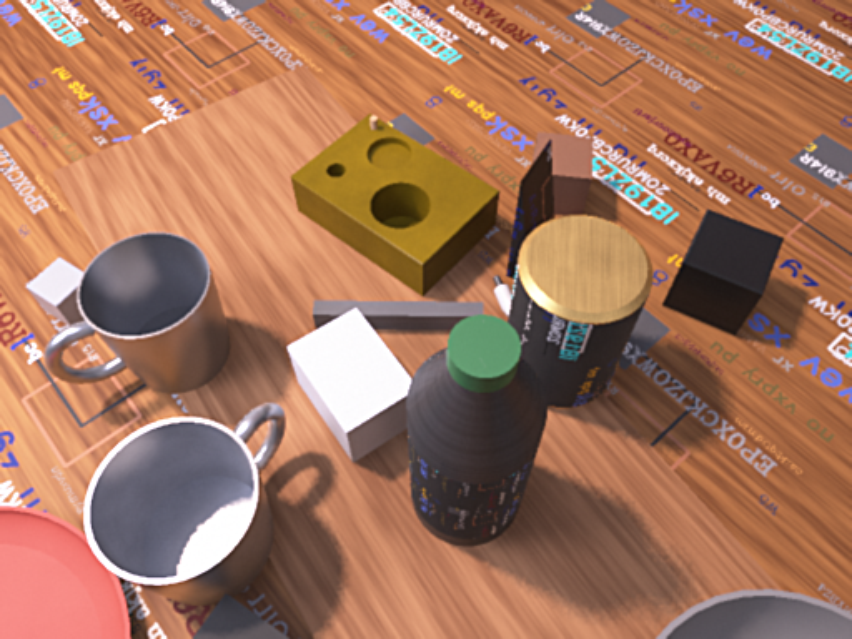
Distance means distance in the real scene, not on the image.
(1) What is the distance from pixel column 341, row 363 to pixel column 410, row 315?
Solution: 72 millimeters
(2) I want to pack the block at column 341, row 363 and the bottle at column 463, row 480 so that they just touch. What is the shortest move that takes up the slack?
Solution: 21 millimeters
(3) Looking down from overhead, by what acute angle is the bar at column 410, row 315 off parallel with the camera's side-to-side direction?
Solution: 1°
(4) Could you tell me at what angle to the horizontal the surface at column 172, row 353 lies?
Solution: 87°
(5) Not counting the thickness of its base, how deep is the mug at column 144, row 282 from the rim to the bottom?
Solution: 73 millimeters
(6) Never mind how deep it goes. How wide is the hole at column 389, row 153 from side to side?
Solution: 34 millimeters
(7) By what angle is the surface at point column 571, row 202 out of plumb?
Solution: 0°
